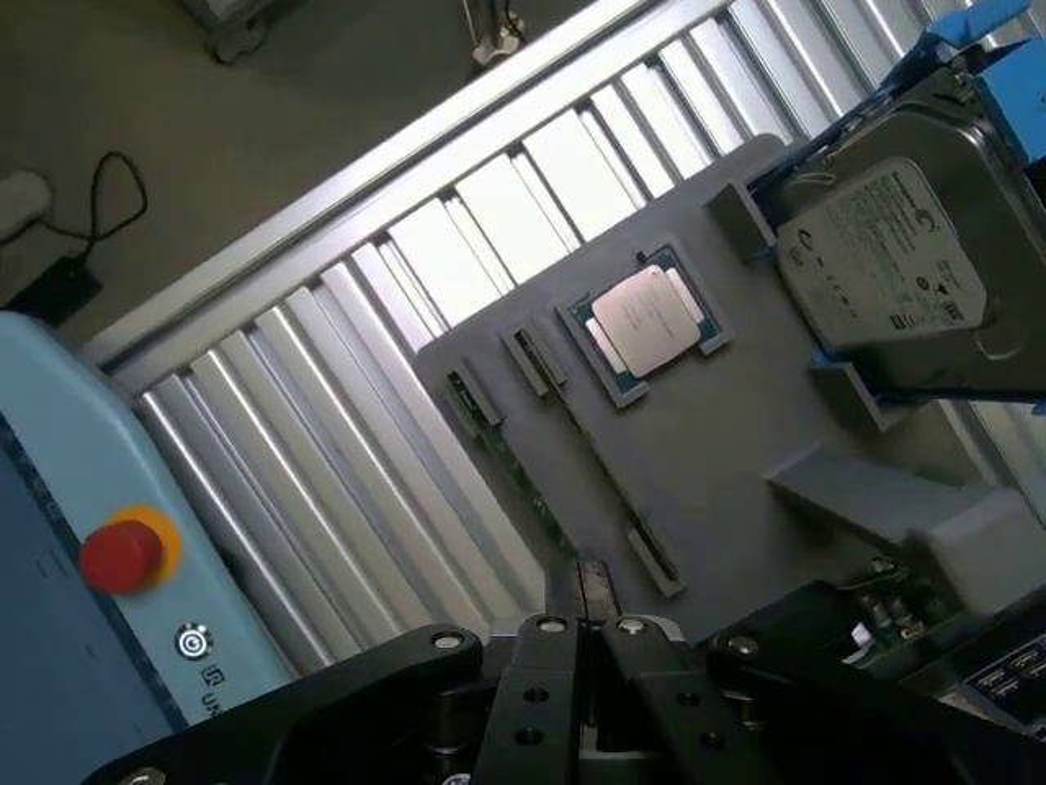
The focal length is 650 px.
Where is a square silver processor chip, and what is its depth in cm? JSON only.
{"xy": [641, 321], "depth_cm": 29.6}
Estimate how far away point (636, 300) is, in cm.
29.6
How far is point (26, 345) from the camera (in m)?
0.28
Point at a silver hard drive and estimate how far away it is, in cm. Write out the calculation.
Position in the image: (891, 262)
Edge pixels: (851, 126), (1009, 398)
Size in pixels = √((1009 − 851)² + (398 − 126)²) = 315 px
Actual size ≈ 10.2 cm
Distance from the camera = focal length × actual size / size in pixels = 650 × 10.2 / 315 = 21.0 cm
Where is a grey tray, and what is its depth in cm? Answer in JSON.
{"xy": [734, 460], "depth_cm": 31.3}
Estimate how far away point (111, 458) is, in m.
0.28
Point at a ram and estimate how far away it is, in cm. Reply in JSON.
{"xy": [527, 491], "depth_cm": 31.6}
